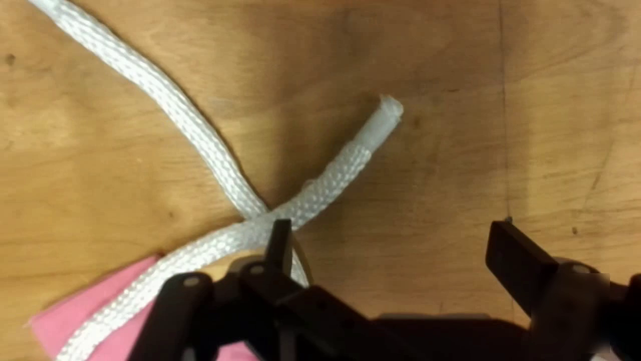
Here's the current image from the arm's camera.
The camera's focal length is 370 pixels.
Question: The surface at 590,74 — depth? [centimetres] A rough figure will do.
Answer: 20

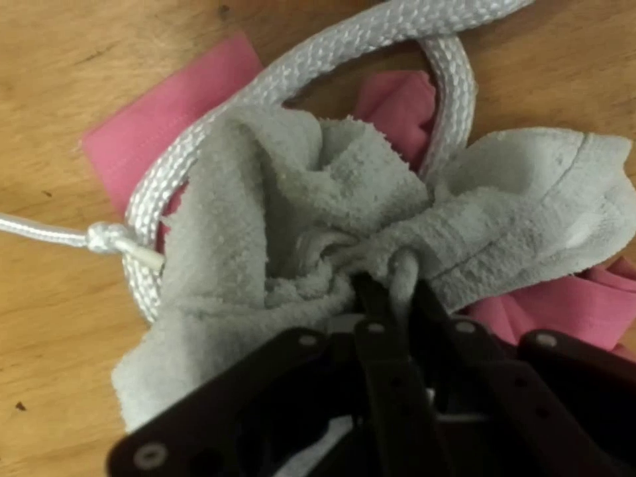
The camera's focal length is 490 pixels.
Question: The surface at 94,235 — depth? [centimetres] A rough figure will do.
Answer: 19

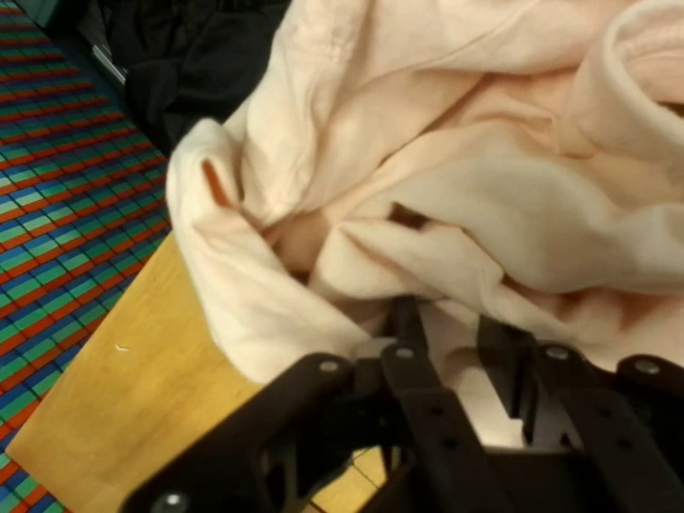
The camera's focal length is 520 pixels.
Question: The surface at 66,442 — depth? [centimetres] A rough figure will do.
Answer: 34

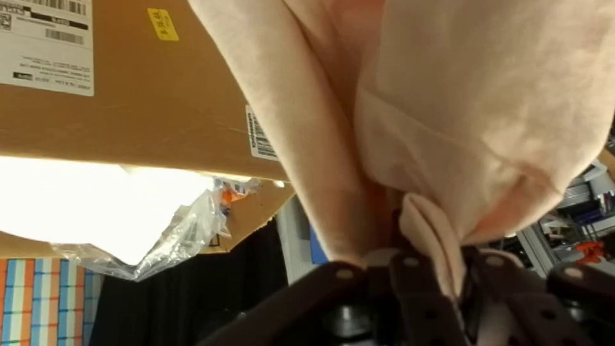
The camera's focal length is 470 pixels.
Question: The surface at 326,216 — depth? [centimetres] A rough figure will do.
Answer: 16

